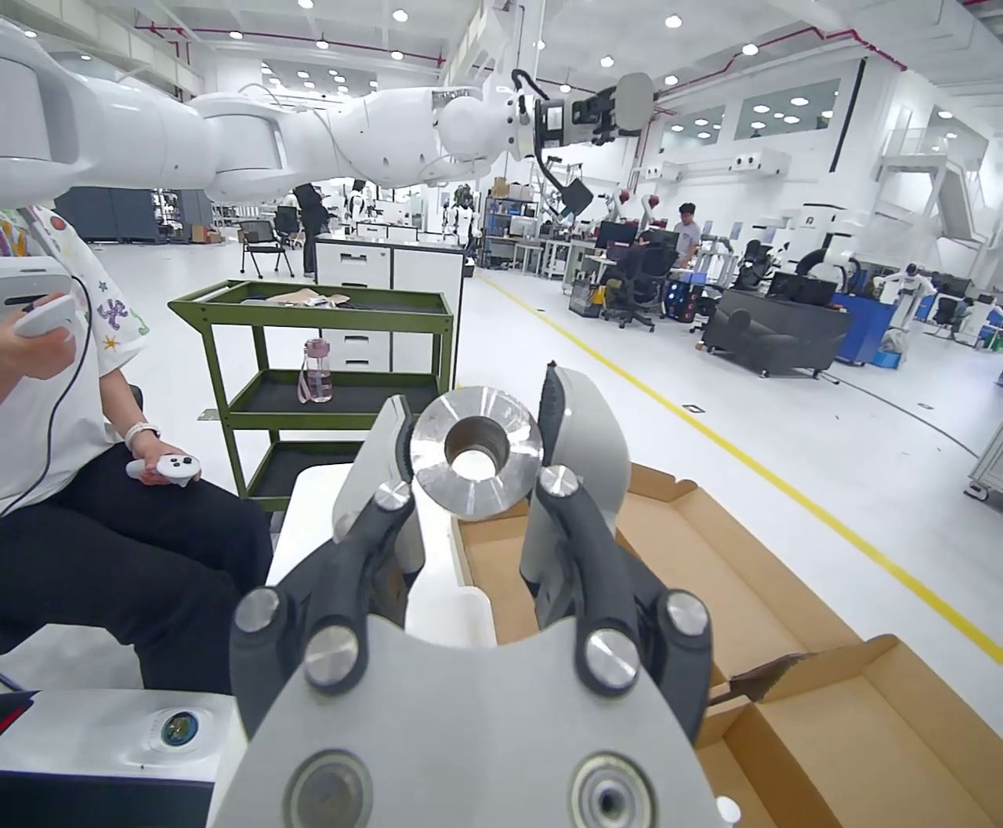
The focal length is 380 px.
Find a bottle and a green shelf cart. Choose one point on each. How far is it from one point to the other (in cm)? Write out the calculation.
Bottle: at (315, 375), depth ~ 126.4 cm
Green shelf cart: at (277, 475), depth ~ 131.5 cm
Difference across the image ~ 38.9 cm
Depth difference = 131.5 - 126.4 = 5.1 cm
Straight-line distance = sqrt(difference across the image**2 + depth difference**2) = sqrt(38.9**2 + 5.1**2) = 39.2 cm
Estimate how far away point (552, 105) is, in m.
0.452
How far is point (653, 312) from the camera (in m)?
4.993
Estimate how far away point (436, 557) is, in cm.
52.7
